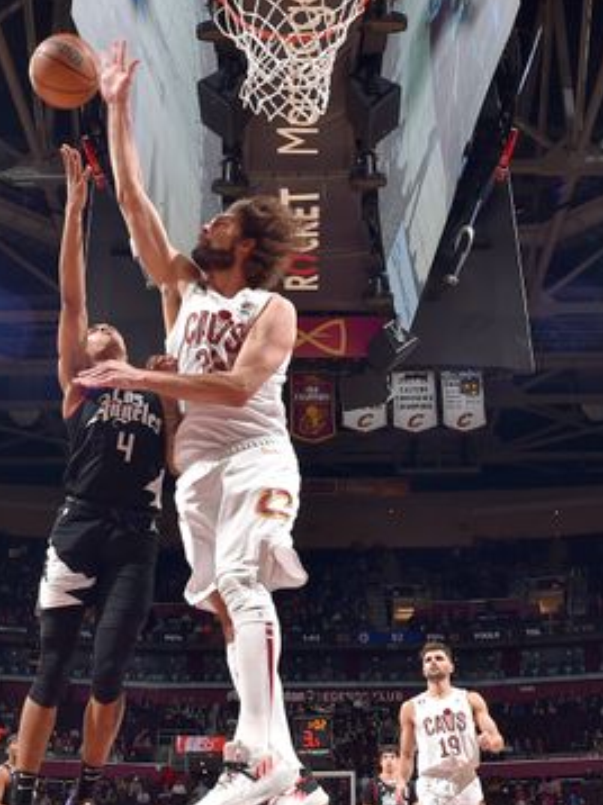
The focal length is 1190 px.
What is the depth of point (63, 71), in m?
4.86
